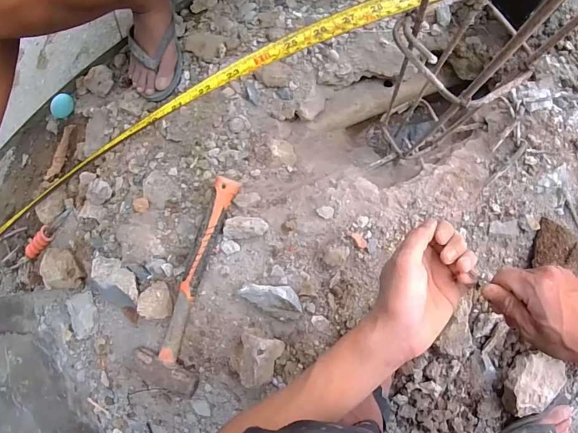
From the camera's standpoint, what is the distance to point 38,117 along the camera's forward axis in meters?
0.793

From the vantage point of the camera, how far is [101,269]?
62.8 cm

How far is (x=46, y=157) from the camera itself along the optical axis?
0.788 meters

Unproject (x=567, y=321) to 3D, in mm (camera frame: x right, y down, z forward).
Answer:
(240, 85, 260)

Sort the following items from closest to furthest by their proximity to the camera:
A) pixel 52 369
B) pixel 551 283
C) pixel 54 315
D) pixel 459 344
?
pixel 551 283 < pixel 459 344 < pixel 52 369 < pixel 54 315

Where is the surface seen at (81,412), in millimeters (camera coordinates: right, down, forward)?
(-441, 381, 635)

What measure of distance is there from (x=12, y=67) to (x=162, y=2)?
29.5 cm

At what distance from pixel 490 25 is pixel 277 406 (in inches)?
30.04

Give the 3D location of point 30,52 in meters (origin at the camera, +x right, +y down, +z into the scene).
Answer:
(-0.699, -0.459, 0.795)

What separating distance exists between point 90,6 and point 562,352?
0.655m

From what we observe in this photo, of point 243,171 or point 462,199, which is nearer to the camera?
point 462,199

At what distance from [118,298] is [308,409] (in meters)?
0.437

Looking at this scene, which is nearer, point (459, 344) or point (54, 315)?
point (459, 344)

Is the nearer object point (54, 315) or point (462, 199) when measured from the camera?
point (462, 199)

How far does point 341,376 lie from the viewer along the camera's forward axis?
323 millimetres

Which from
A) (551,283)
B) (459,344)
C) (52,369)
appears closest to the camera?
(551,283)

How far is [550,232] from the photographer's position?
0.475 metres

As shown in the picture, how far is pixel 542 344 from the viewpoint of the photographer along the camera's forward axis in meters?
0.277

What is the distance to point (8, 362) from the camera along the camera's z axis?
532 mm

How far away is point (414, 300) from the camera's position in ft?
1.002

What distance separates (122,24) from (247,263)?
0.603 meters

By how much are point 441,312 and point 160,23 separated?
0.664m

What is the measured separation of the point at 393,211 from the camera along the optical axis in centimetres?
55.9
